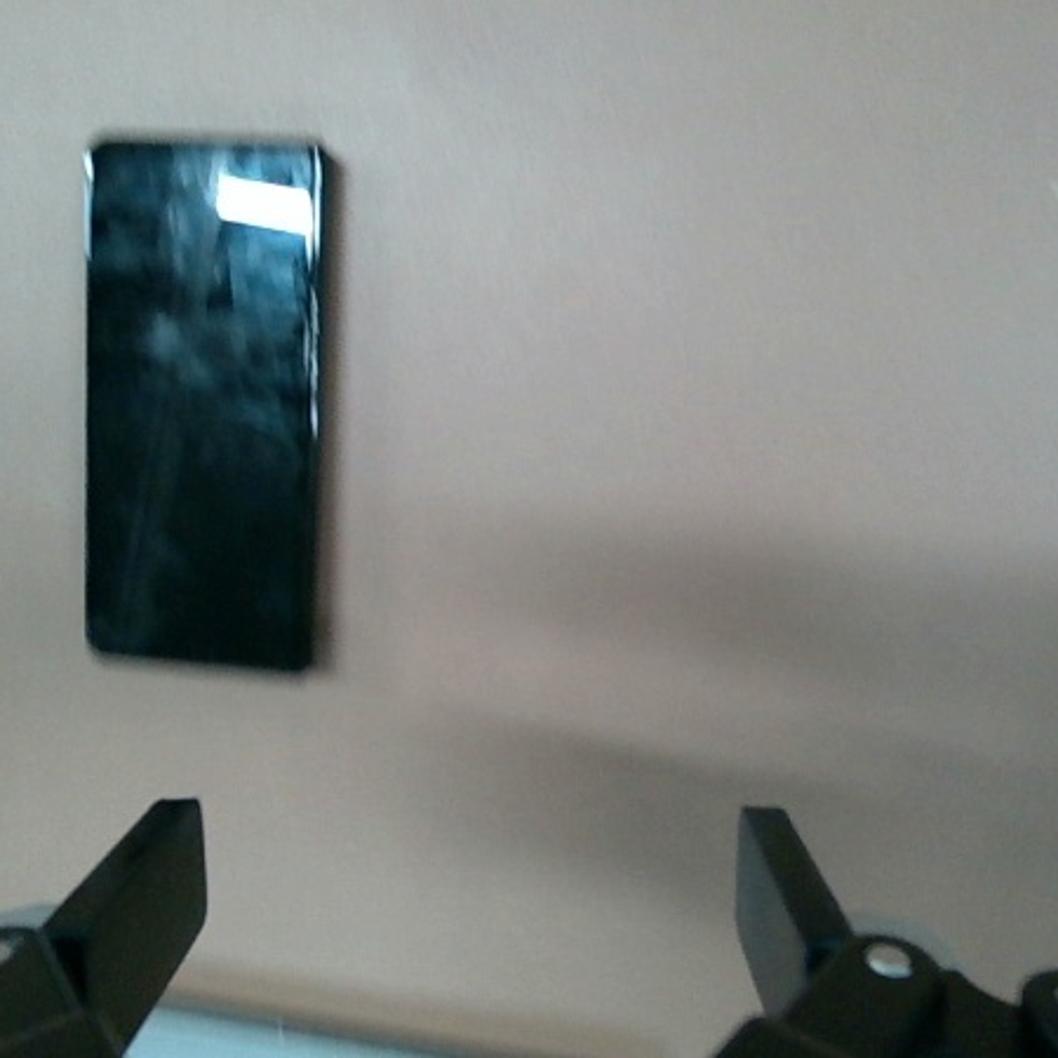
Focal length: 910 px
how long is the long black phone actually, not in the image
Answer: roughly 15.7 centimetres
Does the long black phone fit in 9 centimetres of space side to side? Reply YES or NO.
Answer: YES
What's the z-distance of the long black phone from the camera?
Answer: roughly 26.7 centimetres
